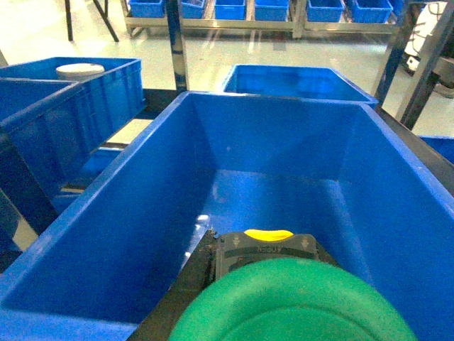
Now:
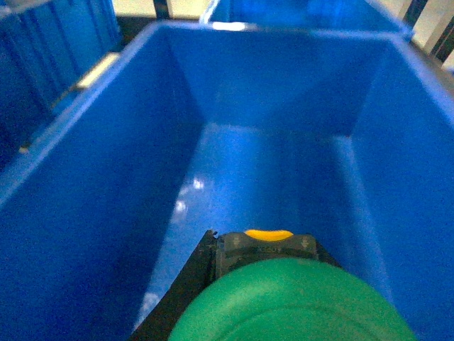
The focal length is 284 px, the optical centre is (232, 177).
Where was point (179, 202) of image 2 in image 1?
[198, 226]
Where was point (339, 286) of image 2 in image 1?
on the gripper
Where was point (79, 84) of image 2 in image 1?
[109, 141]
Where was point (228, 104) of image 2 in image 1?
[237, 153]
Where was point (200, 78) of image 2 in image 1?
[216, 132]
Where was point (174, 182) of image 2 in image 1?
[195, 212]
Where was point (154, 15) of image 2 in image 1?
[174, 90]
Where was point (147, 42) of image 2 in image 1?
[180, 104]
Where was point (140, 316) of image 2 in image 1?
hidden
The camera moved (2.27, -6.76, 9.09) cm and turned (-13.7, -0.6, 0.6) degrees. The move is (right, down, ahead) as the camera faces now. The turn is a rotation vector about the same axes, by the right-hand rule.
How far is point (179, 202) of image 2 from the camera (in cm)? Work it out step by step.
Match in image 1: (198, 226)
Lens distortion: small
Corrected for the turn = (198, 226) rotated by (13.7, 0.6, -0.6) degrees = (202, 158)
Parallax in y = 158 - 202 = -44 px
Pixels from centre = 158 - 177 = -19 px
Depth = (focal length * move down - pixels from centre * move ahead) / parallax = (284 * (-6.76) - (-19) * 9.09) / (-44) = (-1919.84 - (-172.71)) / (-44) = -1747.13 / (-44) = 39.7 cm
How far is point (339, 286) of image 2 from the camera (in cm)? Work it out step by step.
Match in image 1: it moves with the camera, so can't triangulate
Estimated depth: about 7.2 cm
